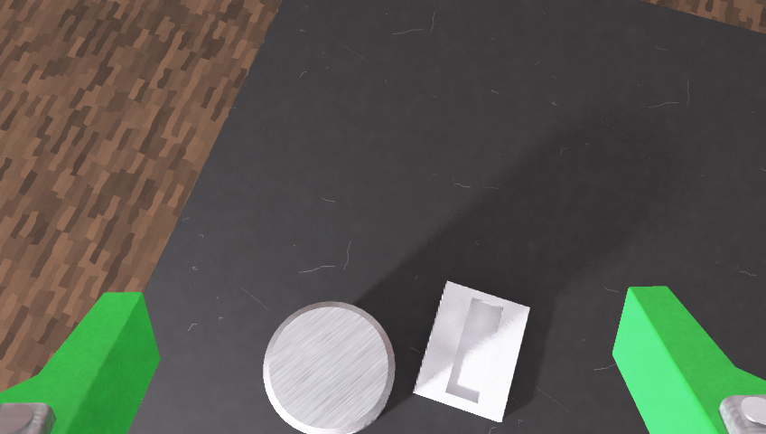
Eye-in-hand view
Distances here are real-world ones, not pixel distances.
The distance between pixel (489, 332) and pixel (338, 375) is 15.0 cm.
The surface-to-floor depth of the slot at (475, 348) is 0.6 cm.
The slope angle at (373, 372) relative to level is 0 deg.
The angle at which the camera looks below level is 70 deg.
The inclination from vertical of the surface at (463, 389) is 90 deg.
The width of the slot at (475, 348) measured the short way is 2.4 cm.
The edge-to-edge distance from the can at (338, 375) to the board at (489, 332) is 1.6 cm.
